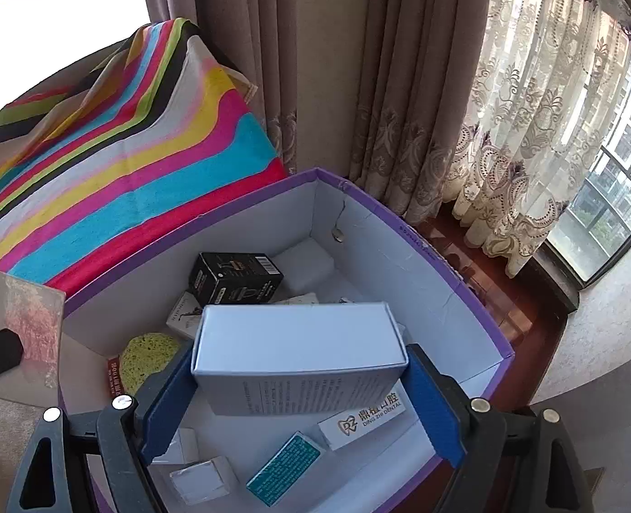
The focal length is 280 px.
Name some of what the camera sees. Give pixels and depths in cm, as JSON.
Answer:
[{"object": "black box", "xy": [236, 277], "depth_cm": 23.6}, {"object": "pale blue-white carton", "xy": [300, 354], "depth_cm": 9.5}, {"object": "yellow sponge", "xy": [148, 357], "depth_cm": 21.6}, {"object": "purple storage box", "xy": [446, 268], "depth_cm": 20.3}, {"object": "teal packet", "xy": [284, 464], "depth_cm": 18.2}]

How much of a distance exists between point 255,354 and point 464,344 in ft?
0.62

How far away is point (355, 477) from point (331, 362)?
0.19 metres

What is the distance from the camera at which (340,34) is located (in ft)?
1.97

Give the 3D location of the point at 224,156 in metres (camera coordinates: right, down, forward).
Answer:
(-0.098, -0.110, 0.281)

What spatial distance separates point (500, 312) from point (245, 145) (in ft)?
3.21

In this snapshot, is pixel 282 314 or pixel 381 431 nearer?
pixel 282 314

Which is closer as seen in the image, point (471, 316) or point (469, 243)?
point (471, 316)

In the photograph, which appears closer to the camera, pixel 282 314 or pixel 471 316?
pixel 282 314

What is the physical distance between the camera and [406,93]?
0.70 meters

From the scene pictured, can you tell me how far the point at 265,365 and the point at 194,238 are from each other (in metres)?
0.17

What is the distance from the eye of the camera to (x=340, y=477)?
0.20 metres

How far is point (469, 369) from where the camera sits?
0.21 m

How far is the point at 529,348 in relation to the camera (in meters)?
0.75

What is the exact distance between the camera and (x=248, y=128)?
0.898 ft

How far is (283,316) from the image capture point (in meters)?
0.11

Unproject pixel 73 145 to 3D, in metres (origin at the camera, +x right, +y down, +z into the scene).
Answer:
(-0.445, -0.216, 0.345)

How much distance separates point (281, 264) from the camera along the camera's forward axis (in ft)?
0.98
